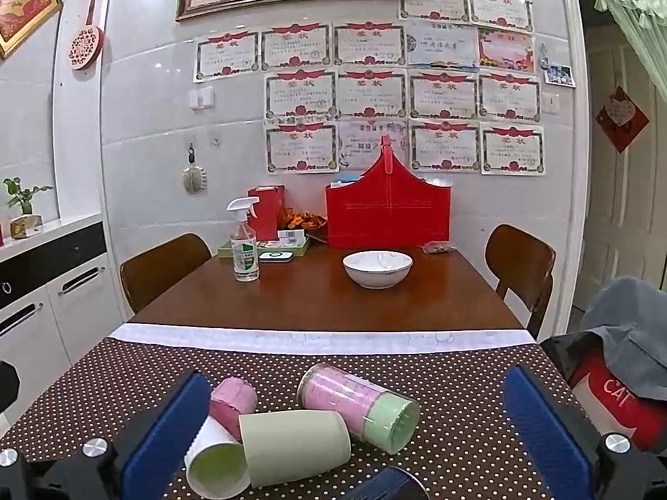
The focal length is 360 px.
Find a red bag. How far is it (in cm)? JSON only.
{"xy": [389, 213], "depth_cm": 118.0}
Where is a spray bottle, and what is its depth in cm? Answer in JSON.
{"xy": [245, 245], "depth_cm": 90.7}
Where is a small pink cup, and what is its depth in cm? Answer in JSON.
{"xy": [233, 398], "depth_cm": 37.8}
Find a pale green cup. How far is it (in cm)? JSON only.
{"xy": [297, 449], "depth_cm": 32.3}
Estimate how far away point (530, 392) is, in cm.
9.3
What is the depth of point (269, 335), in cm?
64.1
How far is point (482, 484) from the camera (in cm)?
31.4
